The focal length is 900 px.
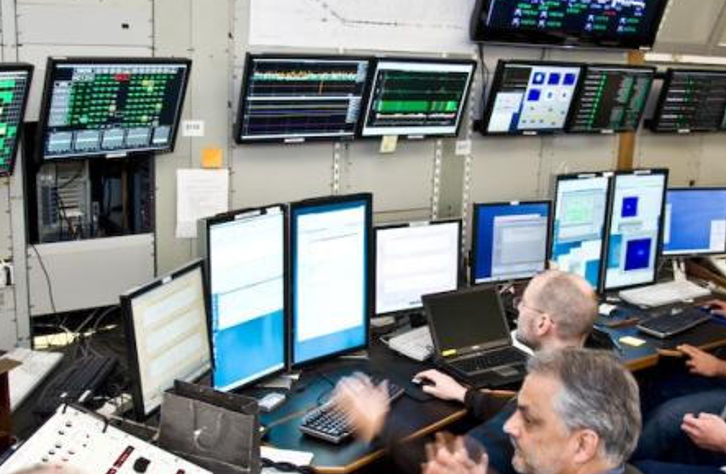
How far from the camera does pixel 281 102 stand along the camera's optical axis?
11.0ft

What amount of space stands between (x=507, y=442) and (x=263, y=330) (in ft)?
2.60

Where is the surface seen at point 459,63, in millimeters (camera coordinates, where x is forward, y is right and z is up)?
(3788, 405, 719)

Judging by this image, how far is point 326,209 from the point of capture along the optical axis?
285 centimetres

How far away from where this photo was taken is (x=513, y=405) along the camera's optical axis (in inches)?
97.8

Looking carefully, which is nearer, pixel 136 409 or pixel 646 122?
pixel 136 409

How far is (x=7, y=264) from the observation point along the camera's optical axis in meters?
2.99

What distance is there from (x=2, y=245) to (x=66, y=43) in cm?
67

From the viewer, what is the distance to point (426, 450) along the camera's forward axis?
2.45 meters

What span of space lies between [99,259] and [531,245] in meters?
1.73

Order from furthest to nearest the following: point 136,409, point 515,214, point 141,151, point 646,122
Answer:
point 646,122 > point 515,214 > point 141,151 > point 136,409

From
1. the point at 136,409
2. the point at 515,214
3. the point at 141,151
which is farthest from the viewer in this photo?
the point at 515,214

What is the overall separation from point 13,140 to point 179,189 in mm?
636

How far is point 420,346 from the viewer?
3110 millimetres

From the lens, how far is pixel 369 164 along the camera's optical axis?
3.81 metres

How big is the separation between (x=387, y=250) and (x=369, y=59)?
2.49ft

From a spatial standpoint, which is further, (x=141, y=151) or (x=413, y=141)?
(x=413, y=141)

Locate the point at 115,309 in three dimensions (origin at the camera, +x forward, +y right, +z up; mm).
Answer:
(3295, -885, -262)

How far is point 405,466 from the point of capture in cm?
245

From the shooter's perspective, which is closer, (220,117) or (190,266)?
(190,266)

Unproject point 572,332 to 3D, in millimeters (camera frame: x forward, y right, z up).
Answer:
(2685, 635, -287)

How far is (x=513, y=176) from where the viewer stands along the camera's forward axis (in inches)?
171

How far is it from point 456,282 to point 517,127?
3.33ft
